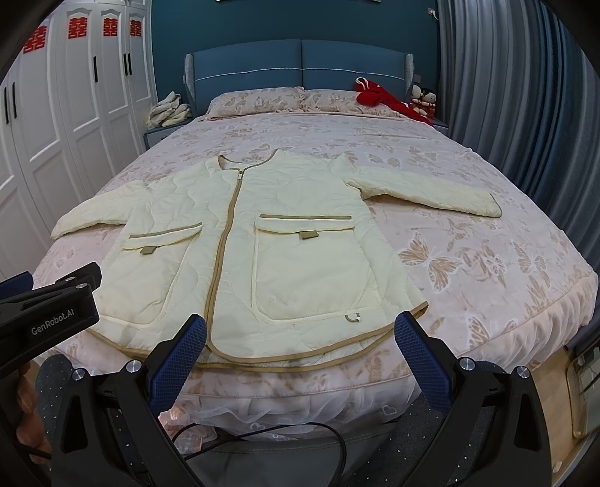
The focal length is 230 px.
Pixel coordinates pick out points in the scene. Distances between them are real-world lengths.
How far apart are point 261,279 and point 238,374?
0.397 ft

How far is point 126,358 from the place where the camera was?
0.218 metres

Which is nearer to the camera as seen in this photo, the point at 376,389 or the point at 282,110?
the point at 376,389

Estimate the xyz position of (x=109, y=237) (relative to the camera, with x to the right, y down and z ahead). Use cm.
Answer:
(-44.4, -3.3, 39.8)

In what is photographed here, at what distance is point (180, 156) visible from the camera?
764 mm

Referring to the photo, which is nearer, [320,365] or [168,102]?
[320,365]

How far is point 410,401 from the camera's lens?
222 millimetres

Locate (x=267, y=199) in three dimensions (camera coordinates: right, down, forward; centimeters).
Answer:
(-6.7, -10.1, 44.0)

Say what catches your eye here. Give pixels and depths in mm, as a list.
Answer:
- zip [223, 238]: 355 mm

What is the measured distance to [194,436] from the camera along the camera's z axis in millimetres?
193

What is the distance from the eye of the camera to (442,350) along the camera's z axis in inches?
2.97

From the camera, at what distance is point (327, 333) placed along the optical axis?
0.238m

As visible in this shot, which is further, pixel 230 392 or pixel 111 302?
pixel 111 302

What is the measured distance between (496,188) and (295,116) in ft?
3.689

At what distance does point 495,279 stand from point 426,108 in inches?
84.75

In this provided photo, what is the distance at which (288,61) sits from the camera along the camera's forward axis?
138.0cm

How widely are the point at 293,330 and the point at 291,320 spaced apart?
1.1cm

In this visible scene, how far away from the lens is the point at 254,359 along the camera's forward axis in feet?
0.712
